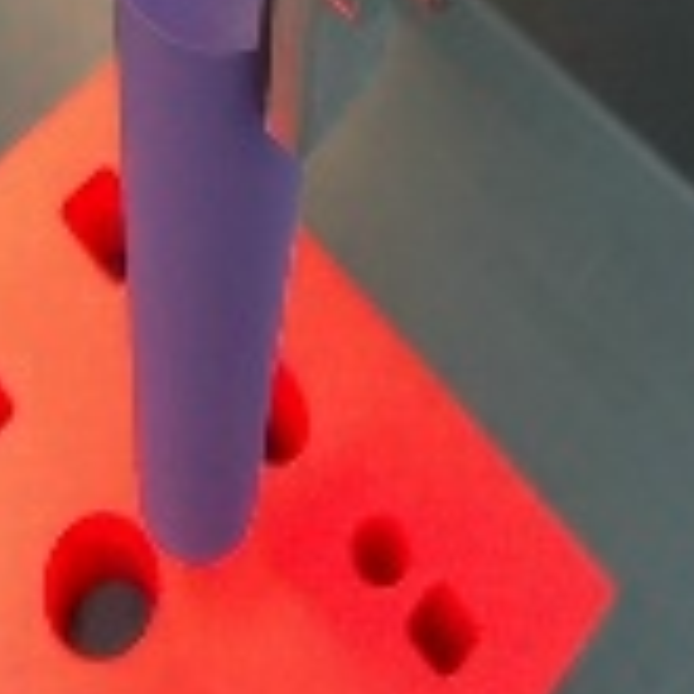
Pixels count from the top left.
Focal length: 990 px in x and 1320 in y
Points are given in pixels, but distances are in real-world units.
- spatial distance the point at [369, 419] to the point at [268, 148]: 0.186 m
- the point at [425, 652] depth estimate: 0.342 m
- closest to lens, the point at [242, 627] or the point at [116, 148]: The point at [242, 627]
- sensor-to-point at [324, 85] distance: 0.133 m
- depth order the point at [268, 148] vs the point at [369, 419] - farther: The point at [369, 419]
- the point at [223, 356] observed depth: 0.199 m
